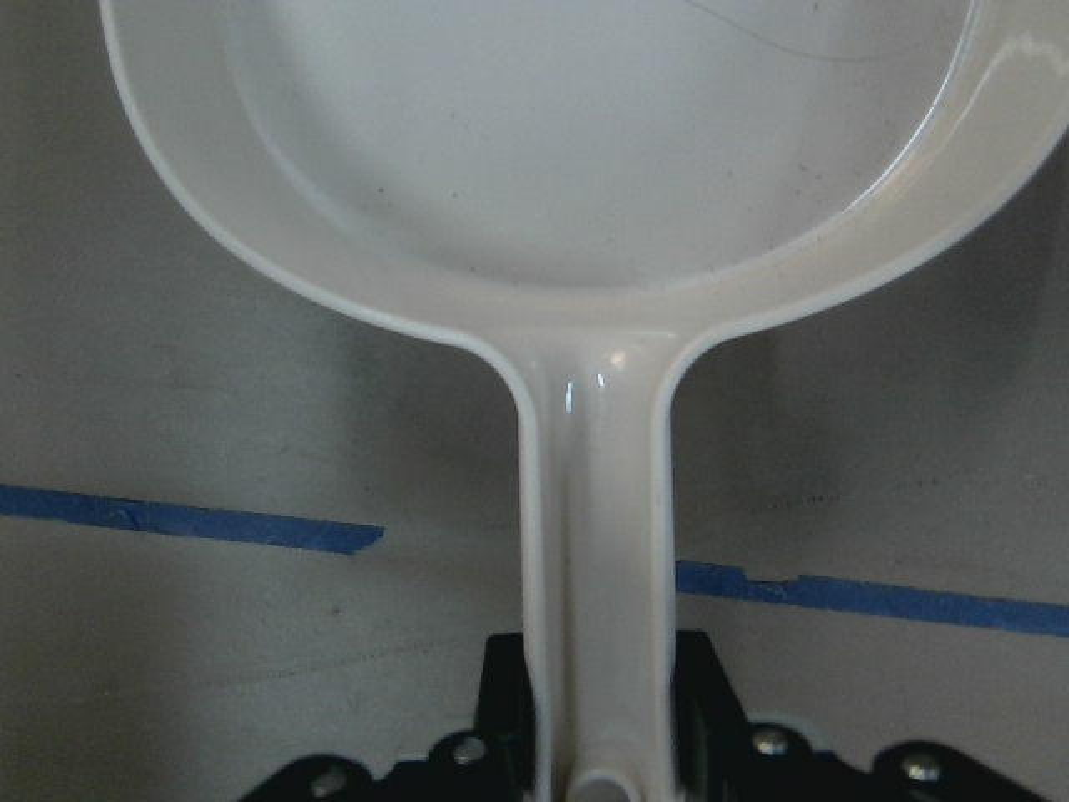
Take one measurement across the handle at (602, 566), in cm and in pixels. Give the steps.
Physical size ≈ 2.9 cm
Edge pixels: (523, 568), (671, 566)
Apparent size = √((671 − 523)² + (568 − 566)²) = 148 px
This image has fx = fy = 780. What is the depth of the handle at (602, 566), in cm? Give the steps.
Depth = focal length × physical size ÷ apparent size = 780 × 2.9 ÷ 148 = 15.3 cm
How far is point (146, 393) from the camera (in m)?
0.236
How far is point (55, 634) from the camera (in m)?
0.251
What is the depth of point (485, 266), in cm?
20.9
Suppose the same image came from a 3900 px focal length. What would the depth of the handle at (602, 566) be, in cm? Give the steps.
Depth = focal length × physical size ÷ apparent size = 3900 × 2.9 ÷ 148 = 76.4 cm
